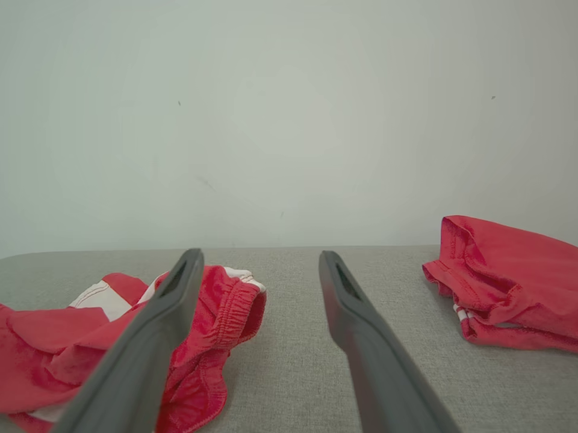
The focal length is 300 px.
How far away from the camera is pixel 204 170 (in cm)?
60.8

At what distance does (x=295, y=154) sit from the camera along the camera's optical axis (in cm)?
58.0

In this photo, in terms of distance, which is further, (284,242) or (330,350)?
(284,242)

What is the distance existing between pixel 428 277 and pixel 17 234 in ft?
3.145

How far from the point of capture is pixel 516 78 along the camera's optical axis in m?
0.502

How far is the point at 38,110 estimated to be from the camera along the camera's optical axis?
1.946ft

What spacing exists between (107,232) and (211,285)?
0.621m

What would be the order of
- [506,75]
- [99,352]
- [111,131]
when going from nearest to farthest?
[99,352] → [506,75] → [111,131]

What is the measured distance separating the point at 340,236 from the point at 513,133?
0.352 metres

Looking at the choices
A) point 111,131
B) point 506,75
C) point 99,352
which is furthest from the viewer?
point 111,131

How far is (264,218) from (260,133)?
17.6 cm

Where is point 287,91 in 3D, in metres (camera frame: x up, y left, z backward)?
(0.228, 0.003, -0.541)

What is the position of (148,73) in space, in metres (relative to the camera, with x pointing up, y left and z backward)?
(0.278, 0.272, -0.549)

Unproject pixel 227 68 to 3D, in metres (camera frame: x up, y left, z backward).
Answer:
(0.272, 0.114, -0.536)

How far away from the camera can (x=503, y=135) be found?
536 mm

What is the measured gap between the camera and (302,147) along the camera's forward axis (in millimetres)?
575

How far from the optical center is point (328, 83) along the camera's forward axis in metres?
0.531

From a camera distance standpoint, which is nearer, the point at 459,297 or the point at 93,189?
the point at 459,297

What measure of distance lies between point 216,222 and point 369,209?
0.325 metres

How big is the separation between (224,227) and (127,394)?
605 millimetres

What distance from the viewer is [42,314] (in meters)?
0.251

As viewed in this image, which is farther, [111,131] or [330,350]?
[111,131]

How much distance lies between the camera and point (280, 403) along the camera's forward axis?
0.211 meters
